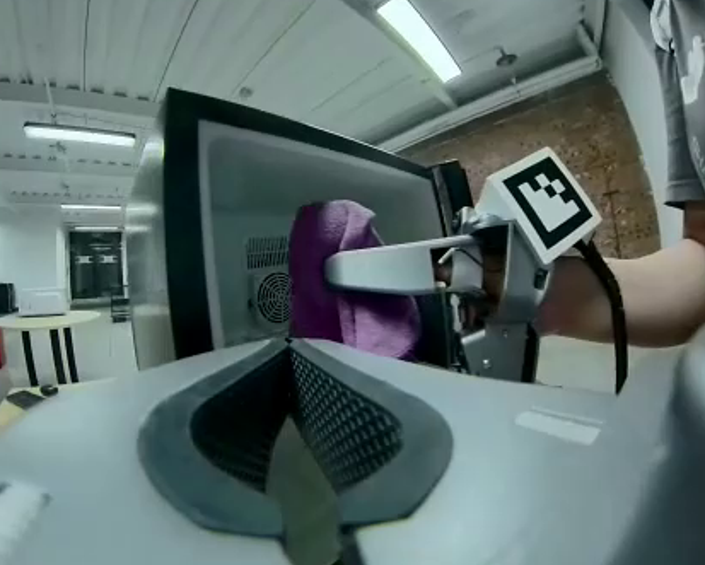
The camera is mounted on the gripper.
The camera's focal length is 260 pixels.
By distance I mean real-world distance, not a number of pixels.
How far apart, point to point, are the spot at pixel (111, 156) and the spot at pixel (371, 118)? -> 11.6 ft
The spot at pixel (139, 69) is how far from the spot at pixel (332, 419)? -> 8.4 ft
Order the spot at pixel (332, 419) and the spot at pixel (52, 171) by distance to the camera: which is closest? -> the spot at pixel (332, 419)
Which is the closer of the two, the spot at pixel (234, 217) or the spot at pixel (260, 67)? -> the spot at pixel (234, 217)
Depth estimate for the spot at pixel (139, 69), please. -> 3.6 ft
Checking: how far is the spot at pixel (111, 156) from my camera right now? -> 6.9 ft
